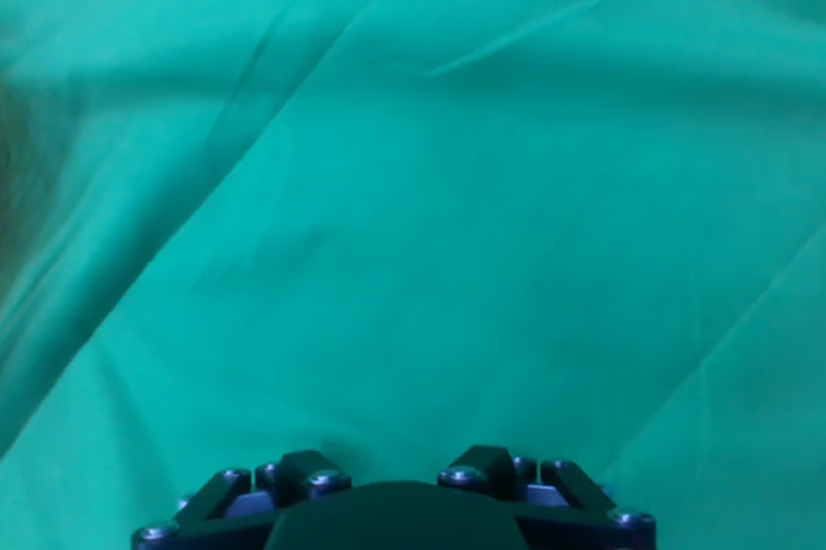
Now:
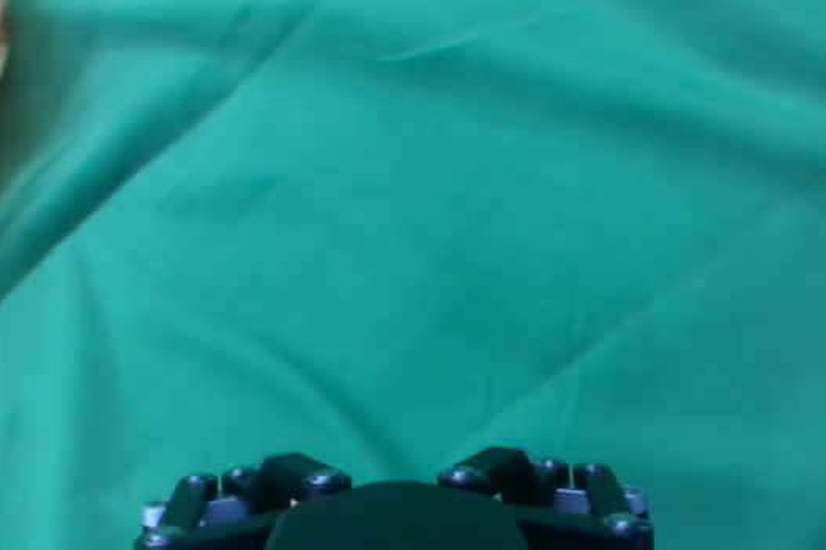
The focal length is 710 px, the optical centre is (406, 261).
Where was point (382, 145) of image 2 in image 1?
[440, 171]
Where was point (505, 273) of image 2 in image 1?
[604, 286]
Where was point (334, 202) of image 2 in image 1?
[399, 243]
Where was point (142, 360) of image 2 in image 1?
[208, 466]
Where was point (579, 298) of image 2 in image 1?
[690, 298]
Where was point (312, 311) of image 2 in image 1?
[398, 370]
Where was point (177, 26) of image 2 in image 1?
[177, 76]
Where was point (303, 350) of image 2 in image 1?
[395, 416]
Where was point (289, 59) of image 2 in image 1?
[316, 92]
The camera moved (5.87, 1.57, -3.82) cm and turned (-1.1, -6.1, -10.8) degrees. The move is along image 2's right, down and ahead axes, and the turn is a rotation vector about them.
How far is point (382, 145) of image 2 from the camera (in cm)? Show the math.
In image 1: (440, 171)
Lens distortion: small
With the camera's turn undone = (440, 171) rotated by (1.1, 6.1, 10.8) degrees = (534, 171)
Shift in x = 534 − 382 = 152 px
Pixels from centre = 534 − 406 = 128 px
Depth = (focal length × move right − pixels from centre × move ahead) / shift = (710 × 5.87 − 128 × (-3.82)) / 152 = (4167.7 − (-488.96)) / 152 = 4656.66 / 152 = 30.6 cm
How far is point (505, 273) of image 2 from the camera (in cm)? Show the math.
In image 1: (604, 286)
Lens distortion: small
With the camera's turn undone = (604, 286) rotated by (1.1, 6.1, 10.8) degrees = (680, 318)
Shift in x = 680 − 505 = 175 px
Pixels from centre = 680 − 406 = 274 px
Depth = (focal length × move right − pixels from centre × move ahead) / shift = (710 × 5.87 − 274 × (-3.82)) / 175 = (4167.7 − (-1046.68)) / 175 = 5214.38 / 175 = 29.8 cm
